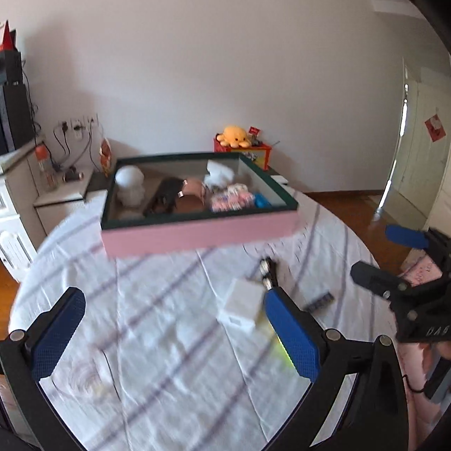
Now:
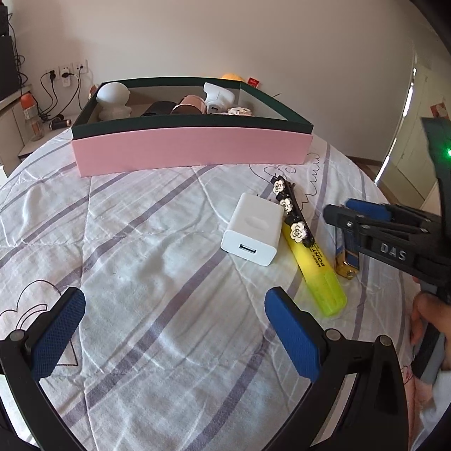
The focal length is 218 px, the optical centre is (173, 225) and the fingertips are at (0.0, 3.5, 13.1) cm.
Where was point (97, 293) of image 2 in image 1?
[131, 353]
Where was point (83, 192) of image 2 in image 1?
[112, 273]
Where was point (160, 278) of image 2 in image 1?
[174, 343]
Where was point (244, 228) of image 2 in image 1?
[233, 309]
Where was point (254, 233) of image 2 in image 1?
[240, 312]
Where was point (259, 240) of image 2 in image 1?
[243, 316]
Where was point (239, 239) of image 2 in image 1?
[229, 316]
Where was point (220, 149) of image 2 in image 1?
[220, 235]
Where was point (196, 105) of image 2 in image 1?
[199, 194]
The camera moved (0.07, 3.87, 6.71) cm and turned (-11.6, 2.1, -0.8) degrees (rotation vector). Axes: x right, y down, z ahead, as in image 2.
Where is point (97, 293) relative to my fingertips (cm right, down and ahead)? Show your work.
Match in image 1: (131, 353)
Lens distortion: large, but it mostly cancels out here
With the camera's turn undone = (131, 353) rotated by (11.6, -2.1, 0.8) degrees = (125, 299)
Shift in x = 125 − 97 = 28 px
Pixels from centre = 125 − 173 = -48 px
Depth = (focal length × move right − pixels from centre × move ahead) ÷ shift = (218 × 0.07 − (-48) × 6.71) ÷ 28 = (15.26 − (-322.08)) ÷ 28 = 337.34 ÷ 28 = 12.0 cm
Right of the camera ≈ -4.5 cm
Down from the camera ≈ 4.0 cm
From the fingertips = (right, down, depth) − fingertips = (-4.5, 4.0, 12.0) − (0.0, 3.5, 13.1) = (-4.5, 0.5, -1.1) cm
Between the fingers? maybe
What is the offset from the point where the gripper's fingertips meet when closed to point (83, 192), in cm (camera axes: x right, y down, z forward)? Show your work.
Match in image 1: (112, 273)
Lens distortion: too large to triangulate
Depth ≈ 19.7 cm
Right of the camera ≈ -8.7 cm
Down from the camera ≈ -3.2 cm
From the fingertips = (right, down, depth) − fingertips = (-8.7, -3.2, 19.7) − (0.0, 3.5, 13.1) = (-8.7, -6.7, 6.6) cm
Between the fingers? no
